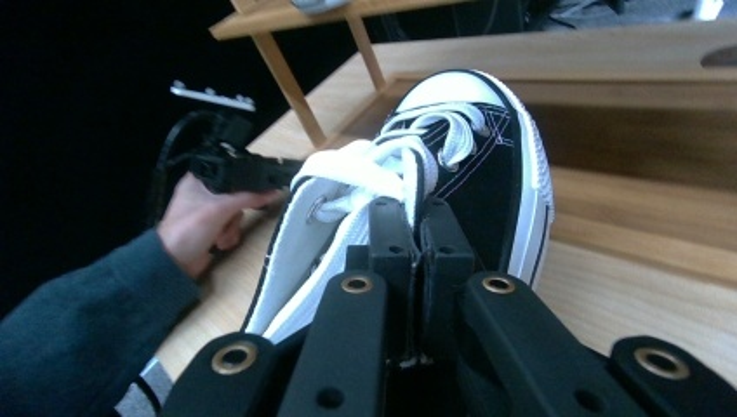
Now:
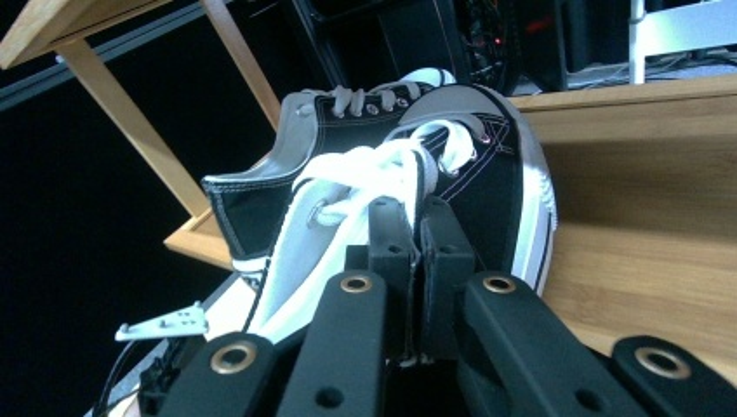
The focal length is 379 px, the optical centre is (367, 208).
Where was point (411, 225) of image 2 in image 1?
moved
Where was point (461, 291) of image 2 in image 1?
on the gripper
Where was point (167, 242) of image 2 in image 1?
[212, 31]
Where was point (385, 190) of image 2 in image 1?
moved
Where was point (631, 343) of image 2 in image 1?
on the gripper
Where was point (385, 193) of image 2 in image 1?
moved
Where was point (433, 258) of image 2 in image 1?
on the gripper
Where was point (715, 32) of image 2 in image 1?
out of view
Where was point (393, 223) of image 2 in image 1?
moved
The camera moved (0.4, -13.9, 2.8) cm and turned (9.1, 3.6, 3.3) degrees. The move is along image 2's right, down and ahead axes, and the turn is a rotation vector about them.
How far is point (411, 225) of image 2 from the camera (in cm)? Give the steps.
In image 1: it moved, so can't triangulate
Depth ≈ 9.8 cm
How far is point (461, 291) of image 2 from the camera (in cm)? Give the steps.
In image 1: it moves with the camera, so can't triangulate
Depth ≈ 7.7 cm
